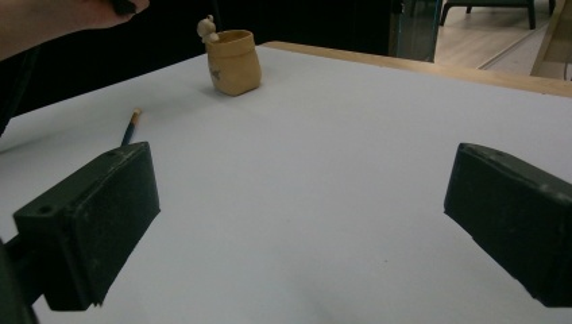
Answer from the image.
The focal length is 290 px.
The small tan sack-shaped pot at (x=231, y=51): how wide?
It measures about 7.0 centimeters.
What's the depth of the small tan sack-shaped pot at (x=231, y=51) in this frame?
Depth: 39.7 centimeters.
